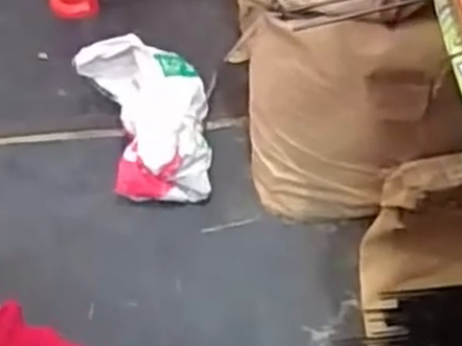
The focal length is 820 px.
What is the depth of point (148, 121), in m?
1.251
